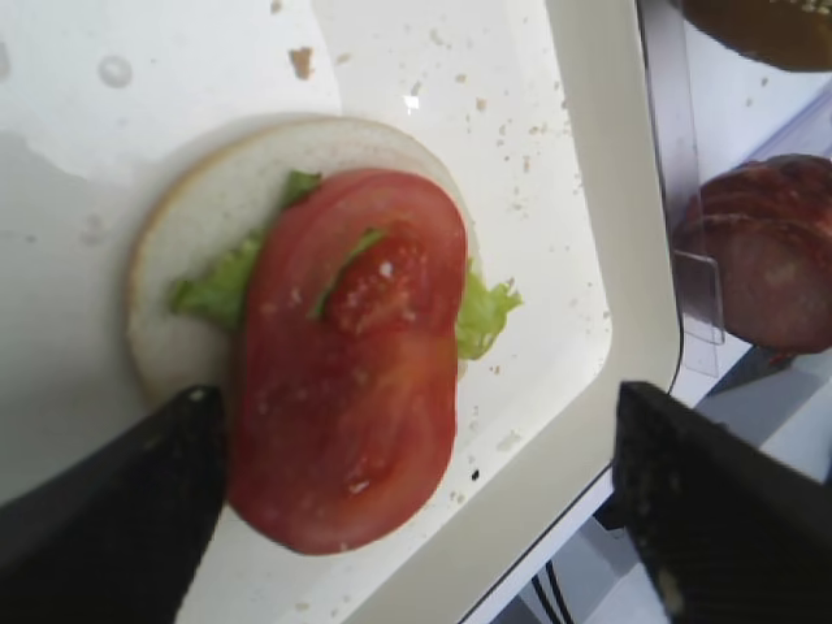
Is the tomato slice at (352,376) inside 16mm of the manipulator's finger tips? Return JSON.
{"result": false}
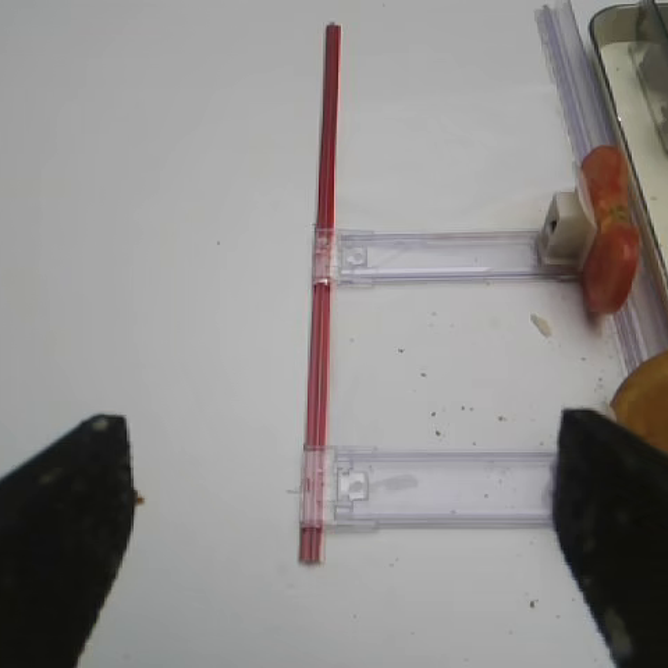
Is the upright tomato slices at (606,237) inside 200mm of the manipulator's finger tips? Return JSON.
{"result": false}
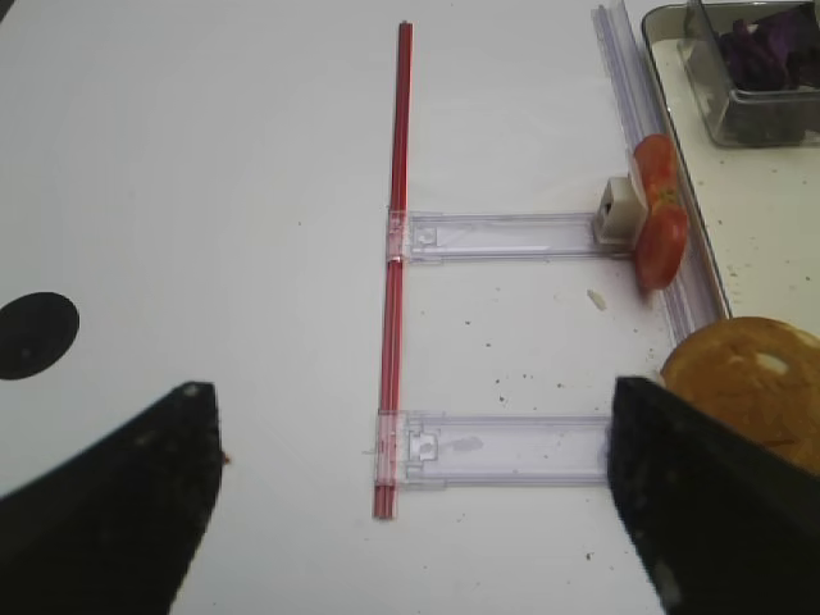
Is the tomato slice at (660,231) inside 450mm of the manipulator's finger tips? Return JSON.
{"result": true}
